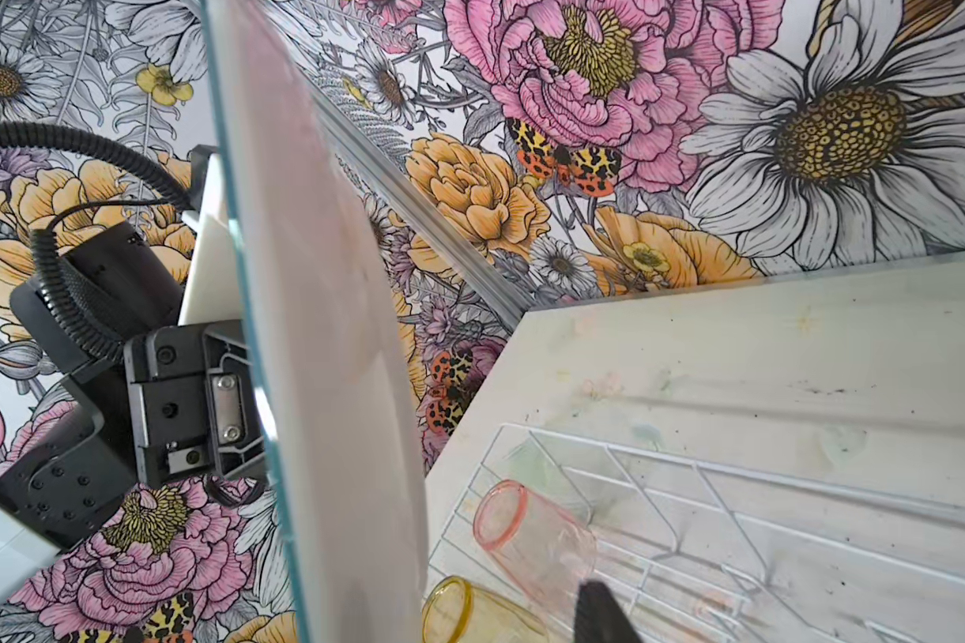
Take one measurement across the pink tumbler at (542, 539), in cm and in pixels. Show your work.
Actual span ~ 7.3 cm
Edge pixels: (510, 576), (568, 512)
Span in the image = sqrt((568 - 510)**2 + (576 - 512)**2) = 86 px
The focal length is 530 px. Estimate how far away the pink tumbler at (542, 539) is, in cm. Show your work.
Depth = focal length * actual span / span in the image = 530 * 7.3 / 86 = 45.0 cm
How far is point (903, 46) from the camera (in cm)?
36.8
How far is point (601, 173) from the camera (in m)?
0.64
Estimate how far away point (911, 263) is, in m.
0.47
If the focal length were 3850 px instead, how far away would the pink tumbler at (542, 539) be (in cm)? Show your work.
Depth = focal length * actual span / span in the image = 3850 * 7.3 / 86 = 326.8 cm
